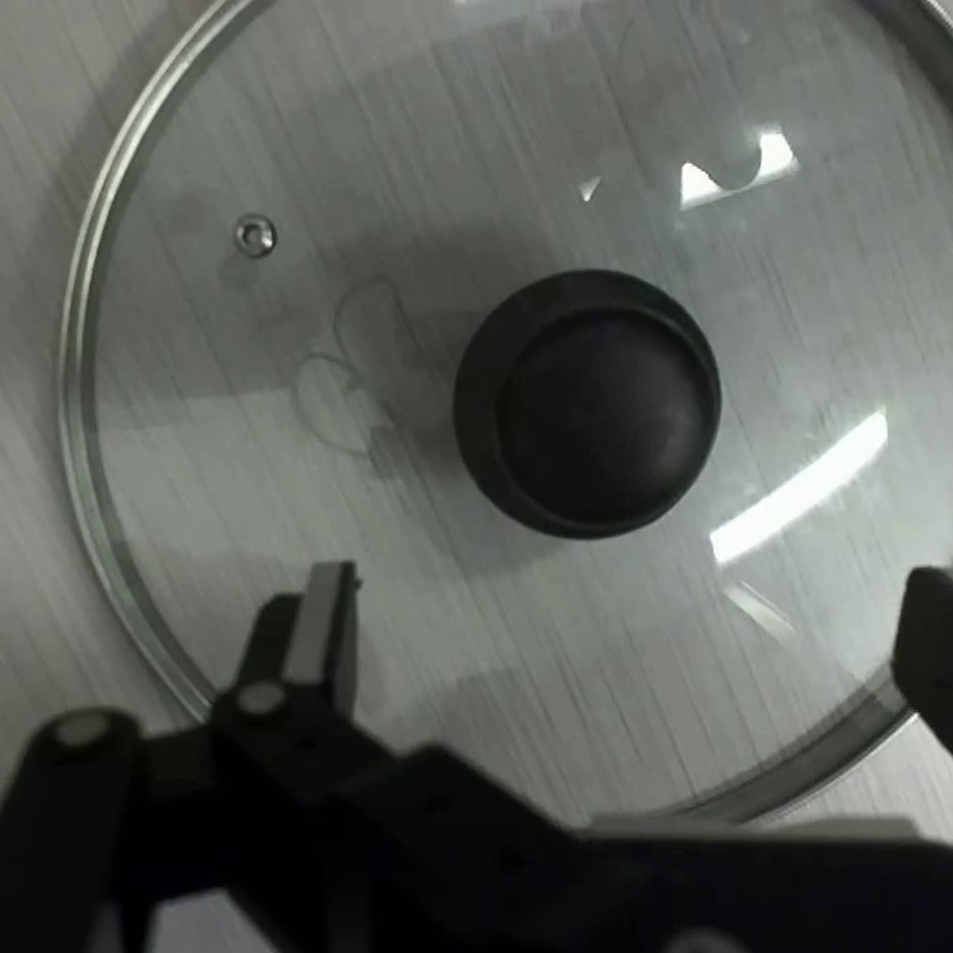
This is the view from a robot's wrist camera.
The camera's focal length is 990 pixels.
How far is the small round black knob from me, looking through this camera (centimetres)? Round it. Digits only.
20
Give the depth of the lid relative to the camera. Measure in centimetres. Round it. Digits only.
20
Could you tell me the width of the small round black knob (centimetres)? Round it. Digits only.
6
